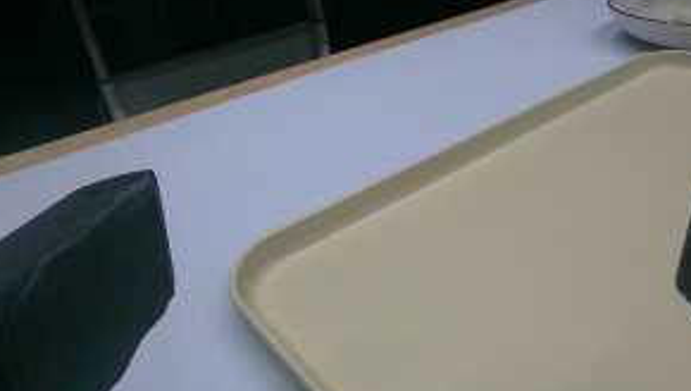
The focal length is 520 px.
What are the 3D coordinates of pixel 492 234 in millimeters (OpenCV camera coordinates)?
(69, 18, 236)

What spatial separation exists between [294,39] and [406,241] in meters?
1.84

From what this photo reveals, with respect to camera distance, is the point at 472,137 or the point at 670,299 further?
the point at 472,137

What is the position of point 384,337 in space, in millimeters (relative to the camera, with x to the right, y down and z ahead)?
(15, 53, 192)

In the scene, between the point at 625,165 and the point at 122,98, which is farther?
the point at 122,98

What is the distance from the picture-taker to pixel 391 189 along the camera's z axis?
0.27 metres

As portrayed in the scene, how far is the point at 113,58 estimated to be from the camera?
1.64 m

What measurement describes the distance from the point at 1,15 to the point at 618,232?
1.70 m

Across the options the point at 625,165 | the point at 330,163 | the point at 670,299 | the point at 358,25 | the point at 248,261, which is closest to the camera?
the point at 670,299

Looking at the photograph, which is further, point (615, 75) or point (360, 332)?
point (615, 75)

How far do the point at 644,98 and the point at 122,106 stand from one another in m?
1.63

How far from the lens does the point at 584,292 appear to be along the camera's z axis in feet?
0.64

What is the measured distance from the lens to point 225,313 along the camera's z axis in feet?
0.72

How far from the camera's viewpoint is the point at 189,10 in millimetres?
1745

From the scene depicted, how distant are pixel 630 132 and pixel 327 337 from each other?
231mm

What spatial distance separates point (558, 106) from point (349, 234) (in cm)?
17.9

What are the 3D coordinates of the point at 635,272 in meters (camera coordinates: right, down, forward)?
(0.119, 0.032, 0.201)

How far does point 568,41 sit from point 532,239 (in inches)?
12.99

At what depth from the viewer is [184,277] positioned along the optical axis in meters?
0.24

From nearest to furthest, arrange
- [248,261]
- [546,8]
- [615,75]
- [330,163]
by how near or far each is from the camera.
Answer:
[248,261]
[330,163]
[615,75]
[546,8]

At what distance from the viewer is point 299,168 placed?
32.7 cm

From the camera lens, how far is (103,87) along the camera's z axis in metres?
1.61

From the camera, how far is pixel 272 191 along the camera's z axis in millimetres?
305
